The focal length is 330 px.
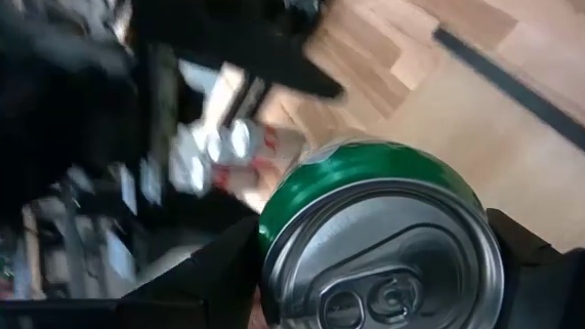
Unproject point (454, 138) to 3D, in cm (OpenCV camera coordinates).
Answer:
(13.6, -2.2, 27.3)

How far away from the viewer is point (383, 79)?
1.624 feet

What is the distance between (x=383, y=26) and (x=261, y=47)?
1.446 feet

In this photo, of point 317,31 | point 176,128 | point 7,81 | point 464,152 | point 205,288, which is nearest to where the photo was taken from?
point 205,288

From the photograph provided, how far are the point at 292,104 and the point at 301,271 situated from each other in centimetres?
58.0

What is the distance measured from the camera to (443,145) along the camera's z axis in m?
0.280

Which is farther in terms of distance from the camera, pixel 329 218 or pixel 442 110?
pixel 442 110

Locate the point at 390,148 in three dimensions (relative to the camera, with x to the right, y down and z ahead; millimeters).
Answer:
(24, -4, 81)

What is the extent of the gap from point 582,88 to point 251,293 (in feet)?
1.353

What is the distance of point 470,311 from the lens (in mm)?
69

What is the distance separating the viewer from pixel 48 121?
0.139m

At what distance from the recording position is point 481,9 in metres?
0.403

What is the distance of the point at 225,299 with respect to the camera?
5.7 centimetres

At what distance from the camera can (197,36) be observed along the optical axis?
12.6 cm

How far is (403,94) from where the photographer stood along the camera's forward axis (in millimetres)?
470

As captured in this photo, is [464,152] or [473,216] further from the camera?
[464,152]

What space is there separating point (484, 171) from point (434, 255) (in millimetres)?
219
